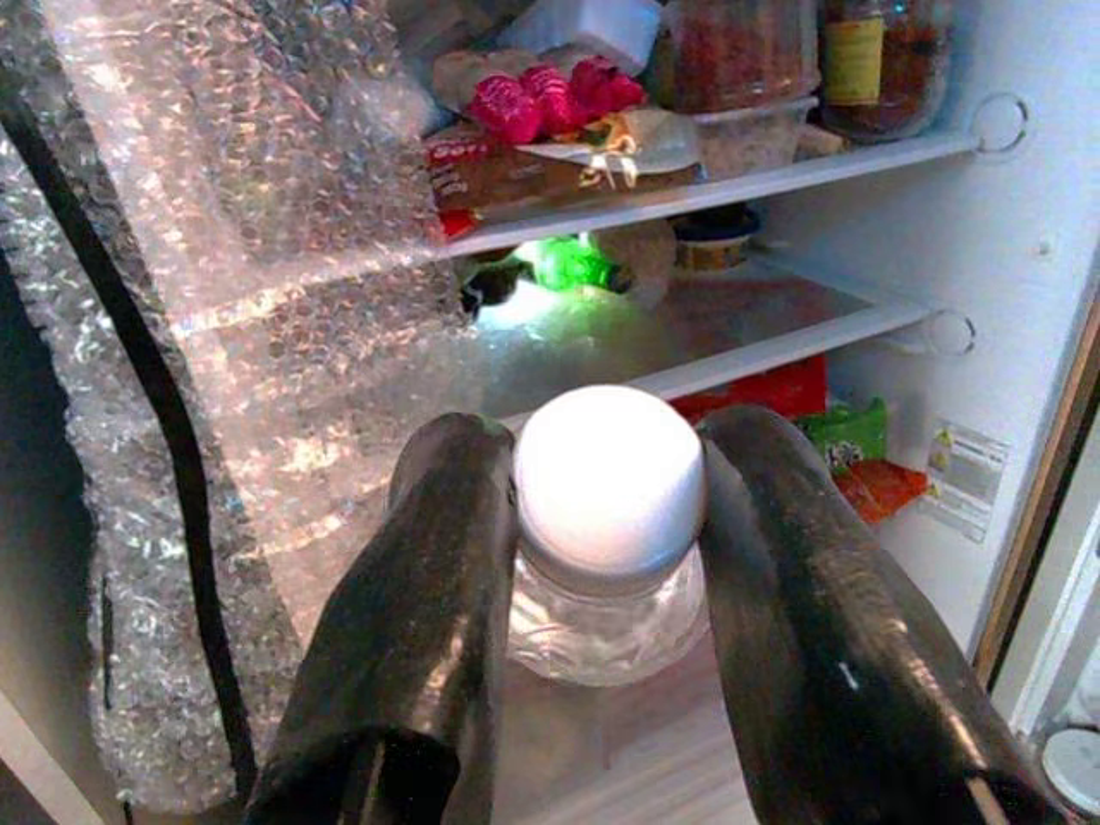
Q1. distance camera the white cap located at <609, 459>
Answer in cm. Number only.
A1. 8.9

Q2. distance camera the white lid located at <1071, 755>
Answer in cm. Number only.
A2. 65.3

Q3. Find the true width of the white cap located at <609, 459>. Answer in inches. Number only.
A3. 0.9

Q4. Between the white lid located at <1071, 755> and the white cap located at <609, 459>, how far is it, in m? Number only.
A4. 0.798

